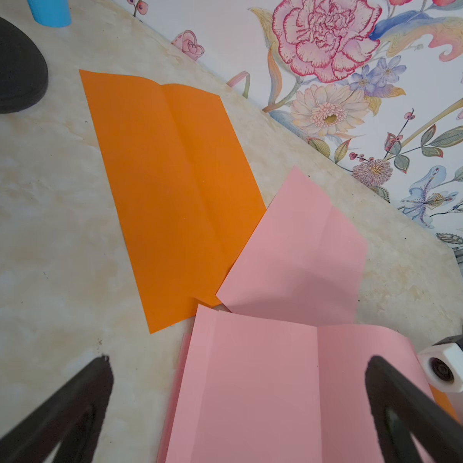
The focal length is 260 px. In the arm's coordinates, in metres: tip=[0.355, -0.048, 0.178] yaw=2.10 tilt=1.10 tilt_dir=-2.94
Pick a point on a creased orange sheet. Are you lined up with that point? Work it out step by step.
Creased orange sheet: pixel (185, 188)
Spot straight below the gripper: (132, 382)
Offset right in the image: about 0.022 m
Offset up in the image: about 0.197 m
Image right, in the arm's axes = (cos(yaw), sin(yaw)) = (cos(2.10), sin(2.10)) = (-0.505, 0.863)
Image up, in the arm's axes = (-sin(yaw), cos(yaw)) = (-0.863, -0.505)
Move = offset right * image right + offset up * image up = 0.022 * (-0.505, 0.863) + 0.197 * (-0.863, -0.505) = (-0.181, -0.080) m
Target = tip + move = (0.355, -0.048) + (-0.181, -0.080) = (0.174, -0.128) m
Length of the move = sqrt((-0.181)^2 + (-0.080)^2) = 0.198 m
Lined up (within 0.02 m)? 0.198 >= 0.02, so no
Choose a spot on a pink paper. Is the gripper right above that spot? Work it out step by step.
Pink paper: pixel (293, 278)
Spot straight below the gripper: (132, 382)
Offset right in the image: about 0.192 m
Offset up in the image: about 0.120 m
Image right, in the arm's axes = (cos(yaw), sin(yaw)) = (cos(2.10), sin(2.10)) = (-0.505, 0.863)
Image up, in the arm's axes = (-sin(yaw), cos(yaw)) = (-0.863, -0.505)
Move = offset right * image right + offset up * image up = 0.192 * (-0.505, 0.863) + 0.120 * (-0.863, -0.505) = (-0.201, 0.105) m
Target = tip + move = (0.355, -0.048) + (-0.201, 0.105) = (0.154, 0.057) m
Length of the move = sqrt((-0.201)^2 + 0.105^2) = 0.227 m
Lined up (within 0.02 m)? 0.227 >= 0.02, so no
